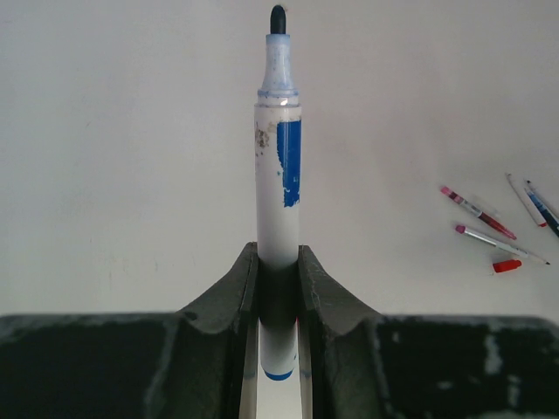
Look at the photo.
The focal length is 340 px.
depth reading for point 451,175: 467 millimetres
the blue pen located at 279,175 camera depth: 107 millimetres
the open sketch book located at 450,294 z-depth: not visible
